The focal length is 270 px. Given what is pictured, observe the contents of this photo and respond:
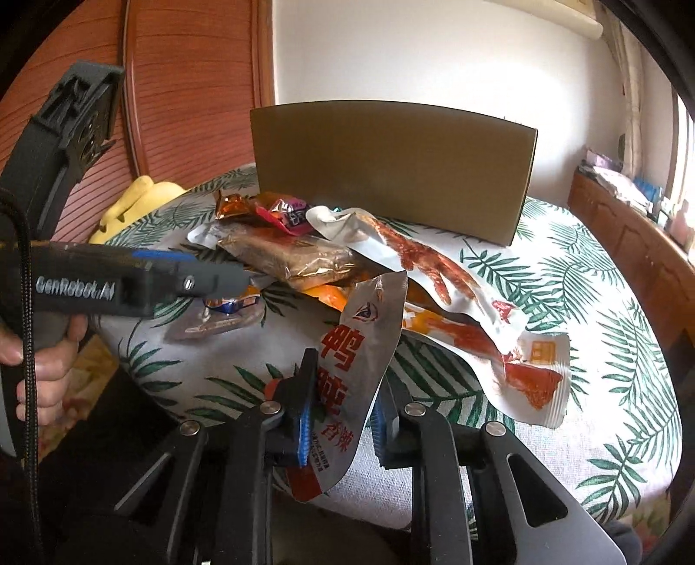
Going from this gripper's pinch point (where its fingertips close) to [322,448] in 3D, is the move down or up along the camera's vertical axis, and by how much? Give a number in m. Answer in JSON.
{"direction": "down", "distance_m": 0.021}

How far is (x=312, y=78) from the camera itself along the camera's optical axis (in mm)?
1679

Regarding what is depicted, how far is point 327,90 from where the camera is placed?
1712 millimetres

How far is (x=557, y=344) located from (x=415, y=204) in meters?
0.188

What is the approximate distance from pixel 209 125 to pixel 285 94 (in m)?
1.404

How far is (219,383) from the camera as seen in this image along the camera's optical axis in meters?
0.122

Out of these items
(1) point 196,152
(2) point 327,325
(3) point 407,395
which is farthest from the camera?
(1) point 196,152

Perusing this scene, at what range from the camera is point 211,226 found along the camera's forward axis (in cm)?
22.6

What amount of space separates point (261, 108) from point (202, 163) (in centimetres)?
84.7

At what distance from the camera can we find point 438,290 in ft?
0.460

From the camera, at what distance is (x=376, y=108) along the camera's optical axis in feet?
0.665

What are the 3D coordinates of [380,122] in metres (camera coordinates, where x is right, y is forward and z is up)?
(0.037, 0.211, 0.153)

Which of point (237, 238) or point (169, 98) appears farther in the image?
point (169, 98)

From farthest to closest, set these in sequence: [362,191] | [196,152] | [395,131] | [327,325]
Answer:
[196,152]
[362,191]
[395,131]
[327,325]

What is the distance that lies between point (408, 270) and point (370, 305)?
6.5cm

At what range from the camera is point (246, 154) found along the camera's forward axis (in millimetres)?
1117

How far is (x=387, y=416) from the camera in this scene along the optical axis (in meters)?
0.074

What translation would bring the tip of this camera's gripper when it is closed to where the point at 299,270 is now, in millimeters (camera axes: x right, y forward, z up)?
(-25, 22, 46)

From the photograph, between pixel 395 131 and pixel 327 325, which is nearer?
pixel 327 325

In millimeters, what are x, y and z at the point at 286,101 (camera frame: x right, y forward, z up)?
(-466, 1874, 1610)

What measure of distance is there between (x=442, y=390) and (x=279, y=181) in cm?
28.3

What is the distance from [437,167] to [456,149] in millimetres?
26

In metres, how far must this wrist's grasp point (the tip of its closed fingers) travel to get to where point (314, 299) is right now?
0.058

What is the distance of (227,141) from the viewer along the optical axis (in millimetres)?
973

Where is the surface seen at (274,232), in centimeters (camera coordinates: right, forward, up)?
(-5.0, 19.5, 4.2)

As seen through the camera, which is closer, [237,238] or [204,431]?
[204,431]

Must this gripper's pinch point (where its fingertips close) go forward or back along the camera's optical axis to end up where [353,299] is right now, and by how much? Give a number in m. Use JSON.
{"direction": "back", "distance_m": 0.021}
